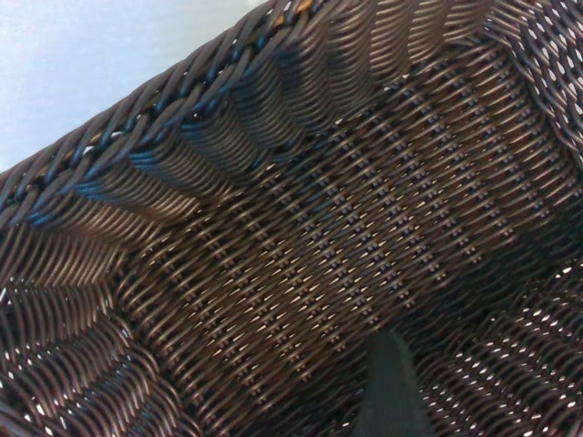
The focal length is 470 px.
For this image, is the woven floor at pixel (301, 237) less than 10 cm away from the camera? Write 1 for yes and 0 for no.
0
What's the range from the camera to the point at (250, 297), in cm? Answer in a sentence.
Along the camera's viewing axis, the point at (250, 297) is 30.6 cm out.
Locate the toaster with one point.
I'd need a view that shows the toaster, and this one doesn't.
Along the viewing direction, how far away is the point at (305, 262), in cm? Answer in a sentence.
The camera is separated from the point at (305, 262) by 30.6 cm.
